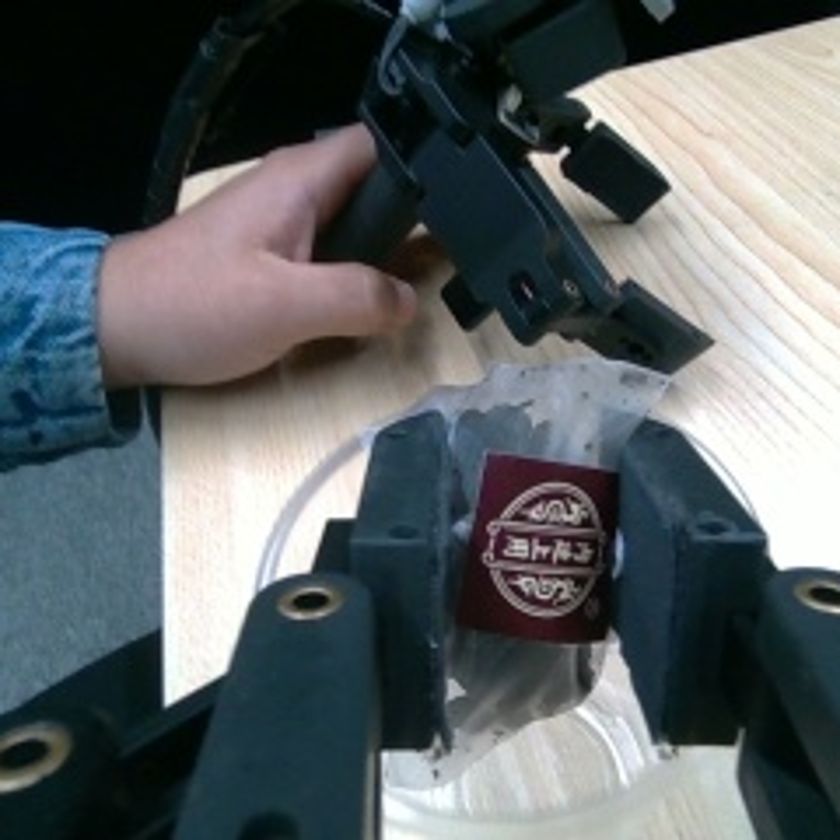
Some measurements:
1. Determine the physical width of the dark red tag seen at (537, 582). In cm, please.
Around 1.7 cm, I'd say.
2. What's the depth to the dark red tag seen at (537, 582)? In cm, please.
About 9.0 cm.
